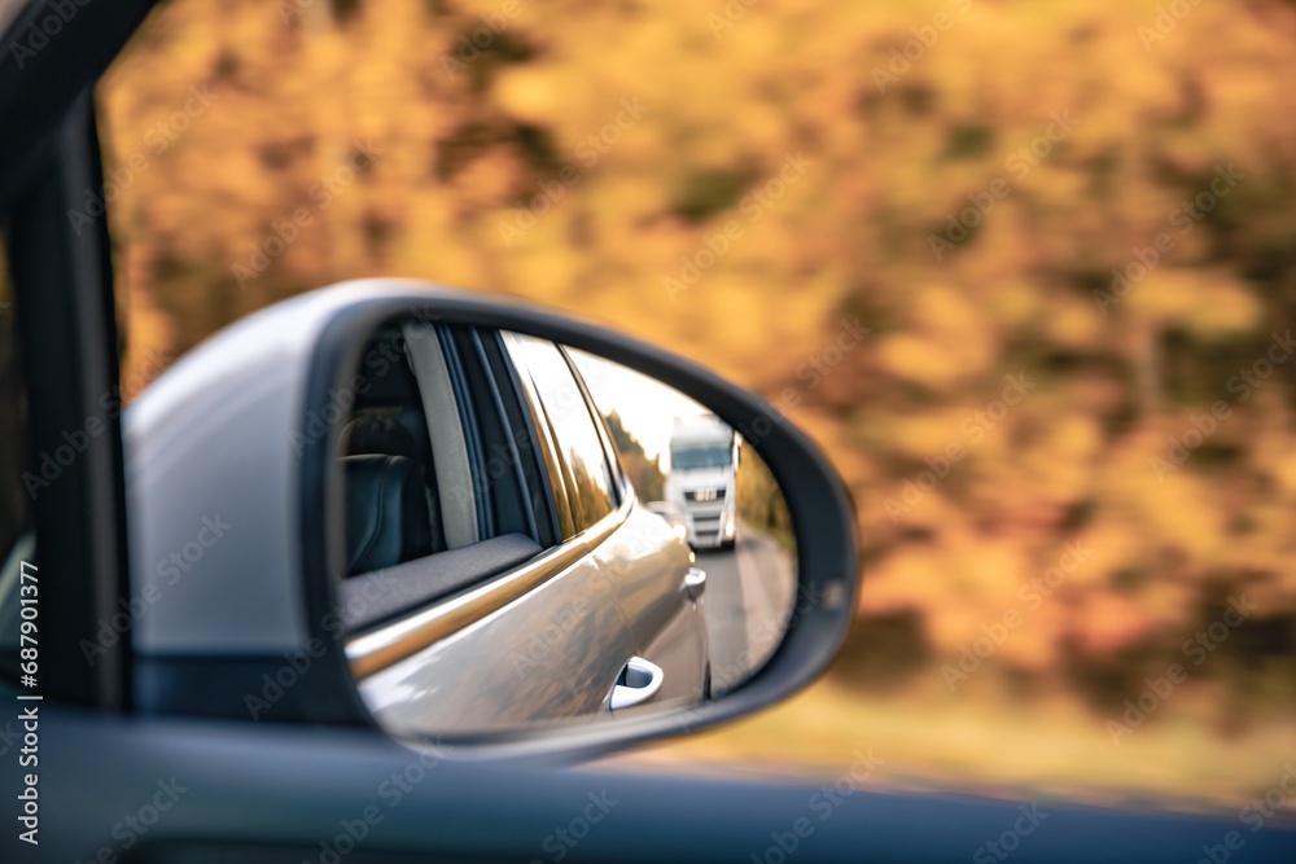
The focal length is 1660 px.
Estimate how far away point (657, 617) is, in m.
0.658
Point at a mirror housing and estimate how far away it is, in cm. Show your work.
Position in the image: (279, 517)
Opposite edges: (128, 507), (854, 543)
Span in the image = sqrt((854 - 128)**2 + (543 - 507)**2) = 727 px
Physical span ~ 21.2 cm
Distance = focal length * physical span / span in the image = 1660 * 21.2 / 727 = 48.4 cm
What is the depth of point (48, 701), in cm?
48.0
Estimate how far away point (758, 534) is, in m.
0.548
